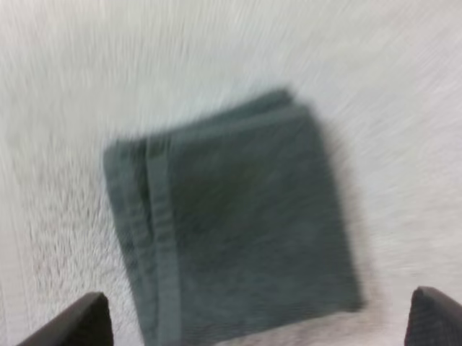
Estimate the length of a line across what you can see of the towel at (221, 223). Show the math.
Real span ≈ 15.1 cm
Endpoints: (121, 249), (336, 195)
Span in pixels = √((336 - 121)² + (249 - 195)²) = 222 px
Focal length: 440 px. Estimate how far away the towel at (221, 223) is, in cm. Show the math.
Distance = focal length × real span / span in pixels = 440 × 15.1 / 222 = 29.9 cm
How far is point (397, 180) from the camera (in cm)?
30.8
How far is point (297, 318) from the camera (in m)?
0.30
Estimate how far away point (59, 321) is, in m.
0.08
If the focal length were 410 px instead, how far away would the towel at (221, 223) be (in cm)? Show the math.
Distance = focal length × real span / span in pixels = 410 × 15.1 / 222 = 27.9 cm
